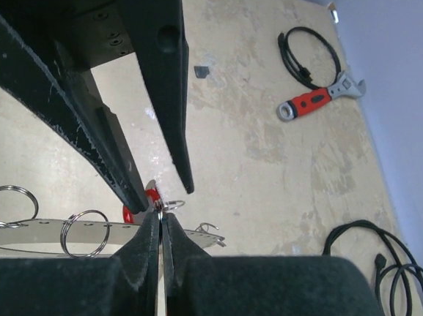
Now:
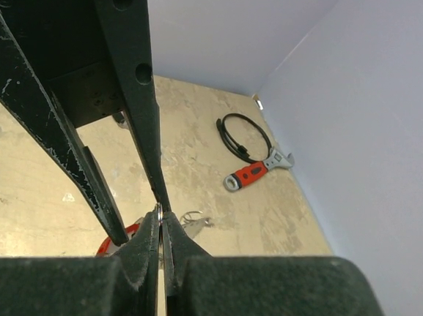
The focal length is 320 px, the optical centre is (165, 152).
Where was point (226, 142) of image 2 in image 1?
[287, 62]
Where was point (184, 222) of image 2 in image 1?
[227, 152]
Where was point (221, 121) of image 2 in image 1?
[284, 35]
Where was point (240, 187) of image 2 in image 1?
[295, 117]
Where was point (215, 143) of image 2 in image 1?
[273, 63]
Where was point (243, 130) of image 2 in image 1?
[309, 48]
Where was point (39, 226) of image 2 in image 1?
hidden
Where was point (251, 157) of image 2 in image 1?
[314, 82]
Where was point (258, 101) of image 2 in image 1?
[334, 11]
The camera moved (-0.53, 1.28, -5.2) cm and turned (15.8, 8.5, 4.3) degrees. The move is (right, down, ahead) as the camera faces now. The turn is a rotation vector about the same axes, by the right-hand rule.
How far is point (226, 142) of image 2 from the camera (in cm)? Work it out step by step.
Match in image 1: (287, 62)
Lens distortion: small
With the camera's turn undone = (287, 62) rotated by (-15.8, -8.5, -4.3) degrees = (228, 148)
Disparity in y = 148 - 142 = 6 px, too small to triangulate
Depth by eye: about 71.4 cm
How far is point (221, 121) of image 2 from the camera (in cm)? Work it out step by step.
Match in image 1: (284, 35)
Lens distortion: small
With the camera's turn undone = (284, 35) rotated by (-15.8, -8.5, -4.3) degrees = (222, 125)
Disparity in y = 125 - 121 = 4 px, too small to triangulate
Depth by eye: about 76.7 cm
